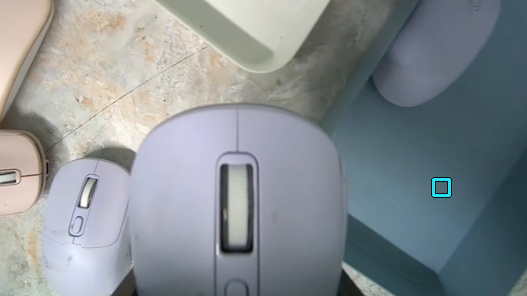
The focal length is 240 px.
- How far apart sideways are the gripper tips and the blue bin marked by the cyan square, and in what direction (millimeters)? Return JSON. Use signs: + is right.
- {"right_mm": 188}
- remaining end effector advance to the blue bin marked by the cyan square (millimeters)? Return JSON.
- {"answer_mm": 109}
